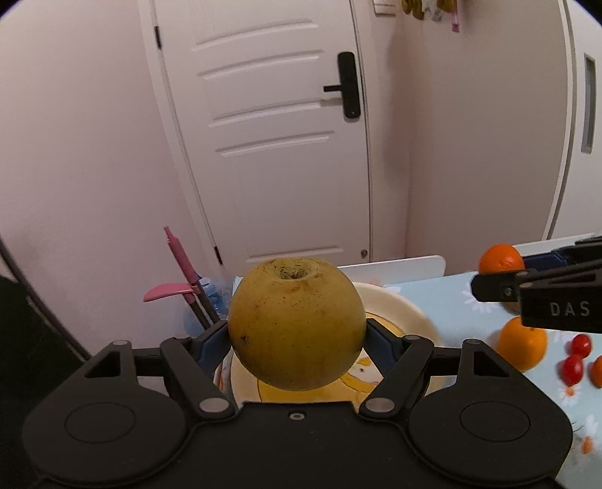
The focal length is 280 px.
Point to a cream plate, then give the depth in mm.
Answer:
(406, 312), 283 mm

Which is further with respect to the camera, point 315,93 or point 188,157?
point 188,157

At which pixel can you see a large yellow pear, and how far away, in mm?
(296, 324), 115 mm

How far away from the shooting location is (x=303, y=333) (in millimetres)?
115

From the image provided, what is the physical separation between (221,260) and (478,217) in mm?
1178

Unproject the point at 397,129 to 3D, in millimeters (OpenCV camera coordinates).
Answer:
(408, -543, 1020)

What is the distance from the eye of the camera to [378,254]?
1.411 metres

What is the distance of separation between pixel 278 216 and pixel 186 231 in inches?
16.86

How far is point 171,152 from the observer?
105.8 cm

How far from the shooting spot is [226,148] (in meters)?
1.073

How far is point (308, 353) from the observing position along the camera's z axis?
0.116m

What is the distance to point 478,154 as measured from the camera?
1.936 ft

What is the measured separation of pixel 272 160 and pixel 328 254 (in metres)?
0.547

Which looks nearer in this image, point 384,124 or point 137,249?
point 137,249

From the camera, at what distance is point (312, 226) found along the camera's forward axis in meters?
1.304

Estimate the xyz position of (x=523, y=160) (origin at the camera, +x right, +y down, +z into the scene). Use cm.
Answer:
(46.7, -21.1, 41.6)

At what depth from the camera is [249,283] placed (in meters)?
0.129

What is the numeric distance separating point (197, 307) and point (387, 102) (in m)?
1.007

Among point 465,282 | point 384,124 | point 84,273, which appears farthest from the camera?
point 384,124
